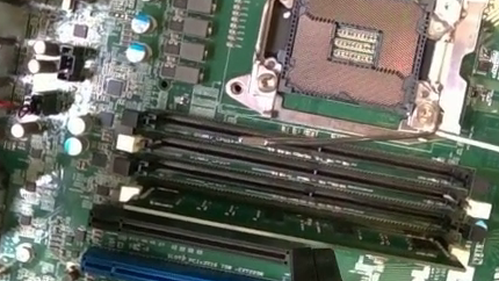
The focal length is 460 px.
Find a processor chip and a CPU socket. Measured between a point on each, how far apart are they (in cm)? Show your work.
Processor chip: pixel (355, 51), depth ~ 20.2 cm
CPU socket: pixel (334, 41), depth ~ 20.1 cm
Offset across the image ~ 1.0 cm
Depth offset = 20.2 - 20.1 = 0.1 cm
Distance = sqrt(offset across the image**2 + depth offset**2) = sqrt(1.0**2 + 0.1**2) = 1.0 cm
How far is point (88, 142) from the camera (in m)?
0.206
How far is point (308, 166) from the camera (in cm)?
20.2
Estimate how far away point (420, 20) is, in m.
0.198
